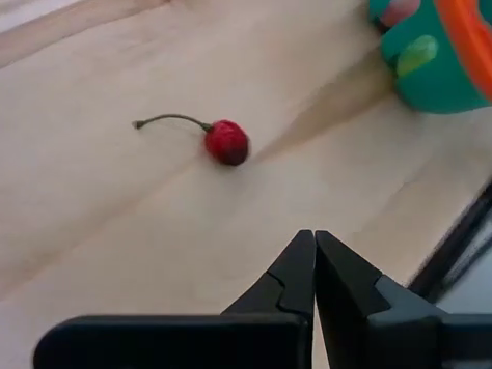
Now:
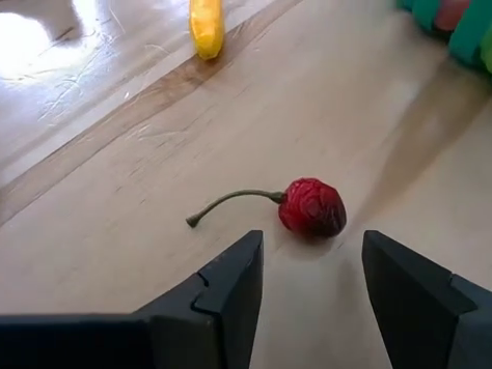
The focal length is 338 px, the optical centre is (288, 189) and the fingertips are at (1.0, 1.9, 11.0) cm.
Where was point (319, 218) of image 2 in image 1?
[229, 152]
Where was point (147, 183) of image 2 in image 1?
[106, 81]
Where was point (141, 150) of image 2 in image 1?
[104, 50]
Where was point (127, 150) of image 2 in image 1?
[91, 46]
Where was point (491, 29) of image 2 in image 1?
[409, 46]
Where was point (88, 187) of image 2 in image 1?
[54, 69]
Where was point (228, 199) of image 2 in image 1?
[170, 117]
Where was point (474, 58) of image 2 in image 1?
[392, 59]
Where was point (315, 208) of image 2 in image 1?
[229, 146]
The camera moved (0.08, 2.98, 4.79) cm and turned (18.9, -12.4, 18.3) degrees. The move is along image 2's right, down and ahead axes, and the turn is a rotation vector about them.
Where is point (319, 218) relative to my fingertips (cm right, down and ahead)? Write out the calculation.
Match in image 1: (229, 152)
Lens distortion: small
With the camera's turn undone = (229, 152) rotated by (-18.9, 12.4, -18.3) degrees = (311, 272)
Parallax in y = 272 - 218 = 54 px
Pixels from centre = 272 - 189 = 83 px
Depth = (focal length * move down - pixels from centre * move ahead) / parallax = (338 * 2.98 - 83 * 4.79) / 54 = (1007.24 - 397.57) / 54 = 609.67 / 54 = 11.3 cm
Right of the camera = (x - centre x) * depth / focal length = (319 - 288) * 11.3 / 338 = 1.0 cm
Down from the camera = (y - centre y) * depth / focal length = (218 - 189) * 11.3 / 338 = 1.0 cm
Offset = (right, down, depth) - fingertips = (1.0, 1.0, 11.3) - (1.0, 1.9, 11.0) = (0.0, -0.9, 0.3) cm
Between the fingers? maybe
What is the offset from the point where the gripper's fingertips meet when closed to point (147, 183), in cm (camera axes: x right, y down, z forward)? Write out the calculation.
Match in image 1: (106, 81)
Lens distortion: small
With the camera's turn undone = (106, 81) rotated by (-18.9, 12.4, -18.3) degrees = (189, 243)
Parallax in y = 243 - 183 = 60 px
Pixels from centre = 243 - 189 = 54 px
Depth = (focal length * move down - pixels from centre * move ahead) / parallax = (338 * 2.98 - 54 * 4.79) / 60 = (1007.24 - 258.66) / 60 = 748.58 / 60 = 12.5 cm
Right of the camera = (x - centre x) * depth / focal length = (147 - 288) * 12.5 / 338 = -5.2 cm
Down from the camera = (y - centre y) * depth / focal length = (183 - 189) * 12.5 / 338 = -0.2 cm
Offset = (right, down, depth) - fingertips = (-5.2, -0.2, 12.5) - (1.0, 1.9, 11.0) = (-6.2, -2.1, 1.5) cm
Between the fingers? no
